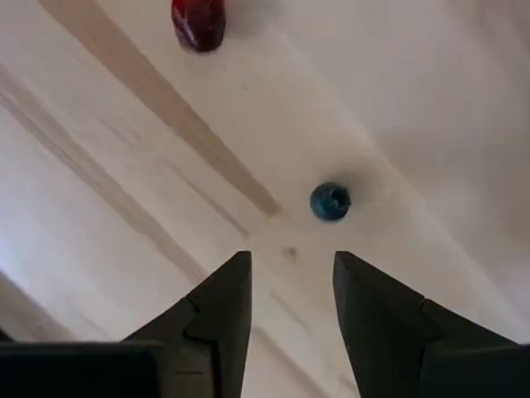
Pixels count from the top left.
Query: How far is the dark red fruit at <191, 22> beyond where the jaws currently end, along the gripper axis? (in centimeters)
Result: Something like 3.3 cm.
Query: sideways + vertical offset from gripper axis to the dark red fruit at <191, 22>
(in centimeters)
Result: It's 3.4 cm to the left and 7.1 cm up in the gripper's frame.
